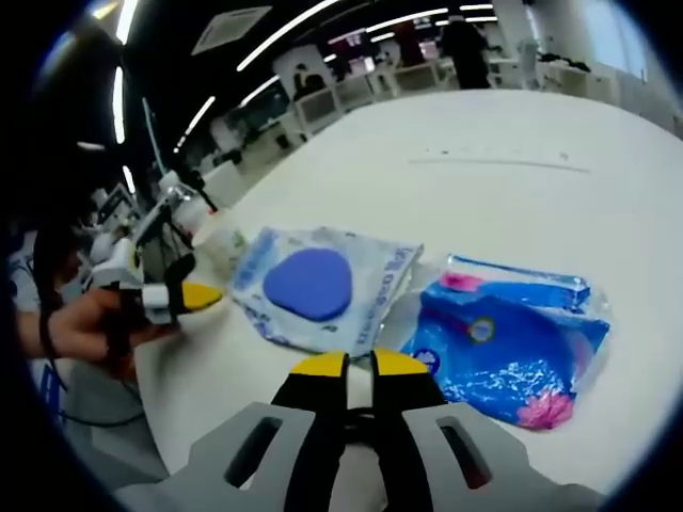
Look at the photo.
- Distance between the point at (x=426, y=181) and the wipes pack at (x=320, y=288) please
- about 19.1cm
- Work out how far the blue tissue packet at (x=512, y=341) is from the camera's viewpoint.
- about 10.3cm
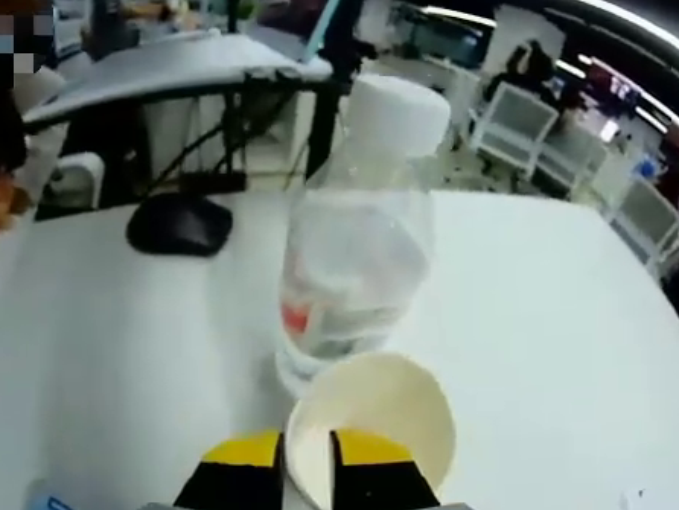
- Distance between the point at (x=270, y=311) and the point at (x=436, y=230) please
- about 22.0cm
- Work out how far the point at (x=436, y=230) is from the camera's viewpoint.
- about 36.2cm
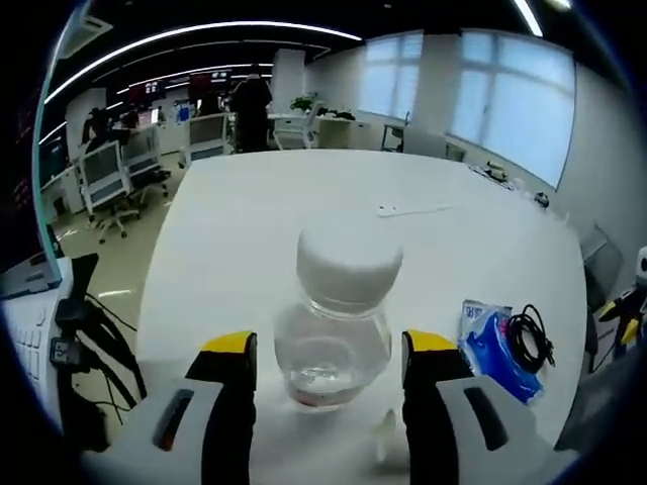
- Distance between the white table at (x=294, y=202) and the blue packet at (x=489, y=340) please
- about 42.8cm
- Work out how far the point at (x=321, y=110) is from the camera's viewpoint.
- about 304.8cm
